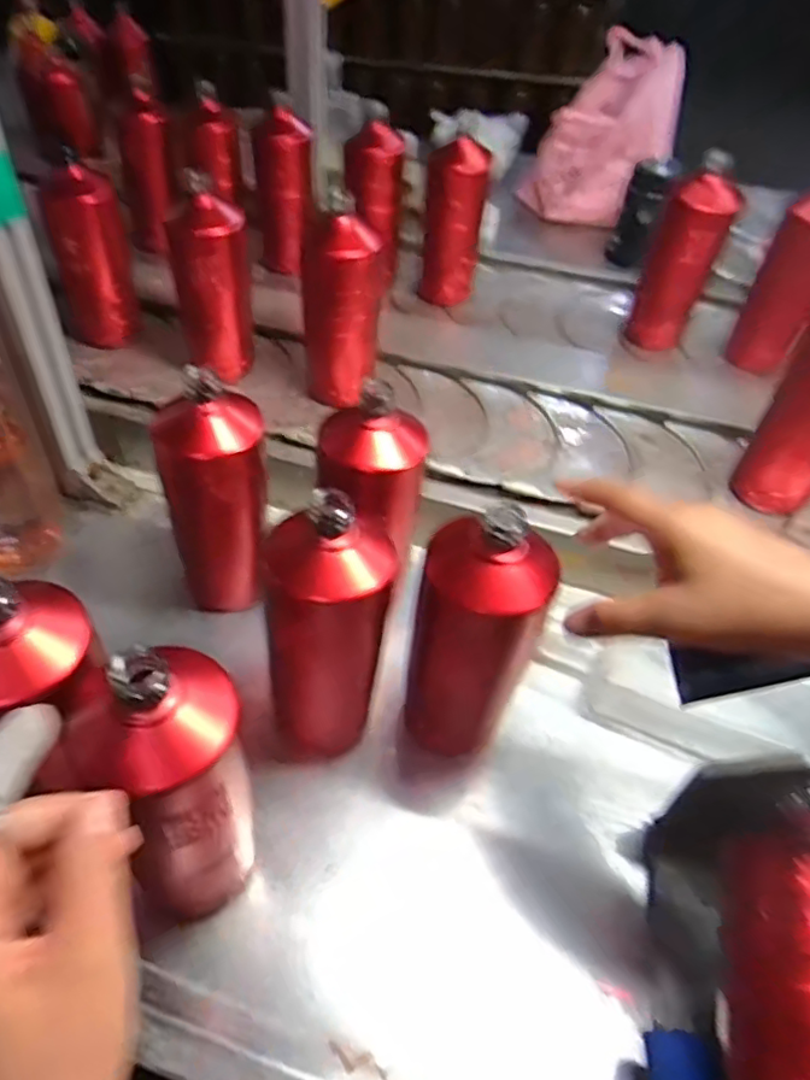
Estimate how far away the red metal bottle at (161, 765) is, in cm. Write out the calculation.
Endpoints: (143, 647), (179, 919)
Actual size ≈ 15.0 cm
Size in the image = sqrt((179 - 143)^2 + (919 - 647)^2) = 274 px
Focal length ≈ 700 px
Depth = focal length * actual size / size in the image = 700 * 15.0 / 274 = 38.3 cm
